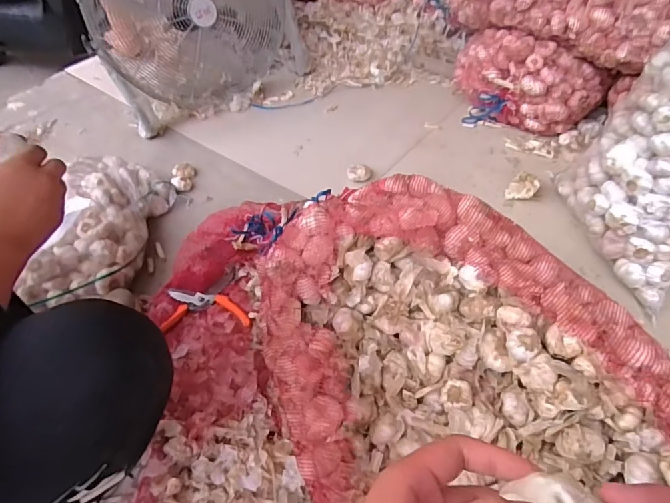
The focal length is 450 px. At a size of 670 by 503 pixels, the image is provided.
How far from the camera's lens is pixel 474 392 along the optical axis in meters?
0.64

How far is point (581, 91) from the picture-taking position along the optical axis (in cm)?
103.7

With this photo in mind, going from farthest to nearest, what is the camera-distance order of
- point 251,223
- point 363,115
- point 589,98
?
point 363,115, point 589,98, point 251,223

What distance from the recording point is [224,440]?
72.4 cm

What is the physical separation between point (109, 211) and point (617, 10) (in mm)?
1174

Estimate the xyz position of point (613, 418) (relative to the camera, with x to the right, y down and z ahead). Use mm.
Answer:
(361, 217, 561)

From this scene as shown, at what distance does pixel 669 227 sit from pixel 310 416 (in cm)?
70.8

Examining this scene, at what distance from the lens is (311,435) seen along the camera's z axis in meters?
0.59

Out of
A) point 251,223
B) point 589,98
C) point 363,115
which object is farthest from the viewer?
point 363,115

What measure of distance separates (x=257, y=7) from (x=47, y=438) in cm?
131.9

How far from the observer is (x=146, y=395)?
44.0 cm

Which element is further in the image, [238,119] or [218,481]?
[238,119]

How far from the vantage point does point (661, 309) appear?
0.83 meters

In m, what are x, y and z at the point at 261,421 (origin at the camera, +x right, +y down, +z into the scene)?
(-0.115, 0.268, 0.723)

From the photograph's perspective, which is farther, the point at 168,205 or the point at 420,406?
the point at 168,205

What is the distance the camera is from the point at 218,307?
91.0 centimetres

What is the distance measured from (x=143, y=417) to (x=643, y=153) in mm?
886

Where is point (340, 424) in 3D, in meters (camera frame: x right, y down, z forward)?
(0.008, 0.239, 0.624)

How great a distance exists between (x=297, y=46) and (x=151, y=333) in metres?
1.28

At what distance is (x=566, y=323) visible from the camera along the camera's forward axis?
1.874ft

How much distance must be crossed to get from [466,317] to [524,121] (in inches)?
28.60

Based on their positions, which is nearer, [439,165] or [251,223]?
[251,223]

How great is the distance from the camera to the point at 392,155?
47.22 inches
